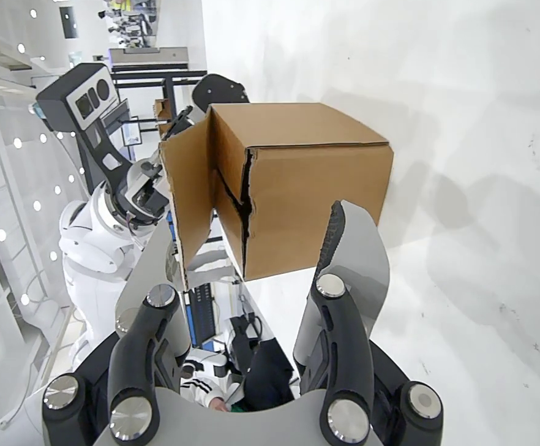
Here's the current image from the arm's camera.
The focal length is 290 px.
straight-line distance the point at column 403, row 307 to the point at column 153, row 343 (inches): 6.0
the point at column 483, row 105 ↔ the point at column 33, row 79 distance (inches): 229.3
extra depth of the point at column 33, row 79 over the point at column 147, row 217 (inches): 150.3
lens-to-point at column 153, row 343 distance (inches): 2.9
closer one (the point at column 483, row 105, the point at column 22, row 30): point at column 483, row 105
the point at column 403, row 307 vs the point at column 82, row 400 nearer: point at column 82, row 400
